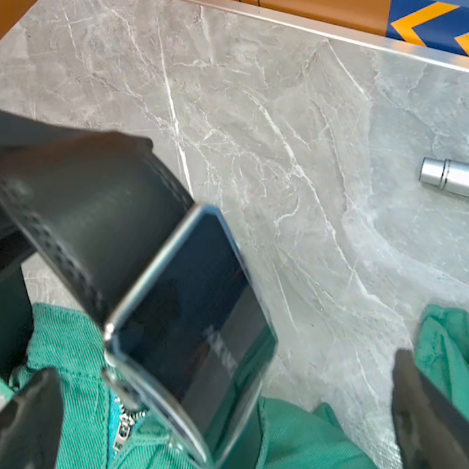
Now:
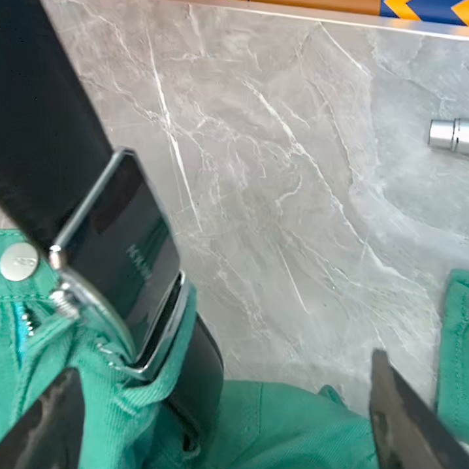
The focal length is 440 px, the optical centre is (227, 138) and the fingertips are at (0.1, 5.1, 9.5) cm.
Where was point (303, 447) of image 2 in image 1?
[295, 464]
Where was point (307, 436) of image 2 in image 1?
[298, 454]
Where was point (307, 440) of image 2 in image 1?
[298, 458]
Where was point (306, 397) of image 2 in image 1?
[299, 415]
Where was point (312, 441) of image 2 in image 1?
[303, 459]
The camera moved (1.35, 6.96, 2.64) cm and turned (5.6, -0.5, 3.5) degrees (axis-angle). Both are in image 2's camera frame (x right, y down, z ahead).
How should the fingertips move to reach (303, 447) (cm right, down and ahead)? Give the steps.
Same point in image 1: (295, 464)
Lens distortion: small, but non-square pixels can throw off triangulation
Estimated depth ≈ 28.3 cm
Right of the camera ≈ 4.9 cm
Down from the camera ≈ 18.5 cm
Offset = (right, down, depth) - fingertips = (4.9, 18.5, 28.3) - (0.1, 5.1, 9.5) = (4.8, 13.4, 18.8) cm
Is that point where the fingertips would close? no
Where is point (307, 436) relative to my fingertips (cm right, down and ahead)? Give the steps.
Same point in image 1: (298, 454)
Lens distortion: small, but non-square pixels can throw off triangulation
Estimated depth ≈ 28.7 cm
Right of the camera ≈ 5.2 cm
Down from the camera ≈ 18.2 cm
Offset = (right, down, depth) - fingertips = (5.2, 18.2, 28.7) - (0.1, 5.1, 9.5) = (5.1, 13.1, 19.2) cm
Is that point where the fingertips would close? no
